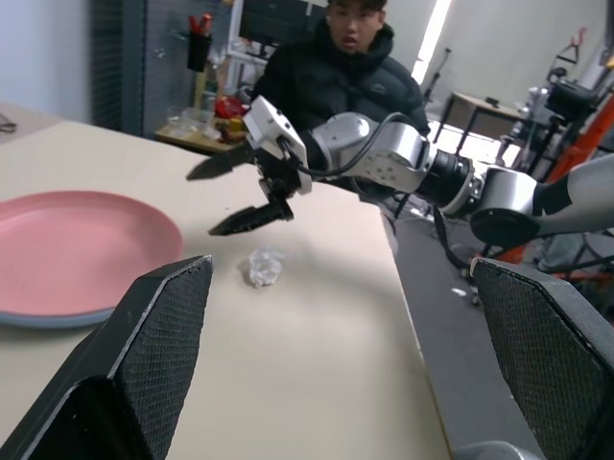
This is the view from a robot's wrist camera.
Operator: I want the one farther from the camera, the spot at [142, 65] or the spot at [500, 299].
Robot: spot at [142, 65]
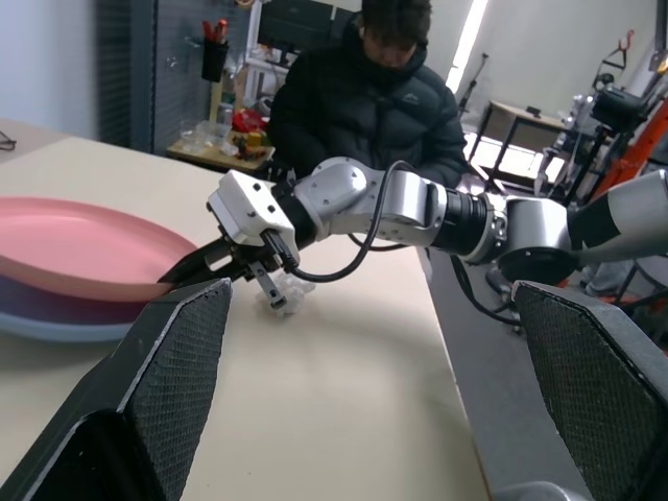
Operator: I want the one farther from the camera, the spot at [169, 259] or the spot at [434, 473].
Robot: spot at [169, 259]
